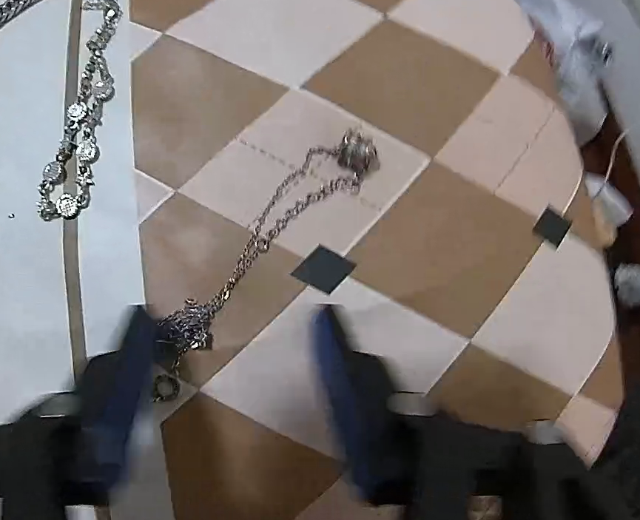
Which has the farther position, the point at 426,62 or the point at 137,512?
the point at 426,62

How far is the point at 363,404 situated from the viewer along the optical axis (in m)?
0.09

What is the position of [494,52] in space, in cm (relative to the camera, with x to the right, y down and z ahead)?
(7.7, -8.3, 16.8)

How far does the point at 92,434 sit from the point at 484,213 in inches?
5.44

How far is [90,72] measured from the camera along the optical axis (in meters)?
0.15

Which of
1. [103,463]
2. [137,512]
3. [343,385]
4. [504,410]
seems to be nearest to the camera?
[103,463]

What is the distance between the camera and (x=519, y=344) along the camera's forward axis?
15.0 centimetres

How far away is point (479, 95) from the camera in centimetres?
16.3

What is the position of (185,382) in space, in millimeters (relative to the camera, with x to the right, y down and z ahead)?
(-40, 39, 134)

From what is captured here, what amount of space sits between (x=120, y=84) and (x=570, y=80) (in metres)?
0.60

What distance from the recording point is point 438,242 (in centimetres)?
15.2

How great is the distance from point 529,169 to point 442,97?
0.04 m

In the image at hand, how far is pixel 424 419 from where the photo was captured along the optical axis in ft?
0.28

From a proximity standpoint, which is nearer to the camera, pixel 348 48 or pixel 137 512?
pixel 137 512

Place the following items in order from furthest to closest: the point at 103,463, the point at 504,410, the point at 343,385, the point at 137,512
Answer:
the point at 504,410 > the point at 137,512 > the point at 343,385 > the point at 103,463

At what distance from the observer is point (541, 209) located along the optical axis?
15.9cm

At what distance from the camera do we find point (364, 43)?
0.16 metres

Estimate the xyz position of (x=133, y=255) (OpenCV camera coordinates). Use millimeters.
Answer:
(-59, -1, 138)

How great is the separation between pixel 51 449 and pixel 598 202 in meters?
0.67

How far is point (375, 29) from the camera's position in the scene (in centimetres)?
16.3

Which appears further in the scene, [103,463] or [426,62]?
[426,62]

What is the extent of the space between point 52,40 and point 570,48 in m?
0.61

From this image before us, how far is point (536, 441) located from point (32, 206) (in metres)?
0.16
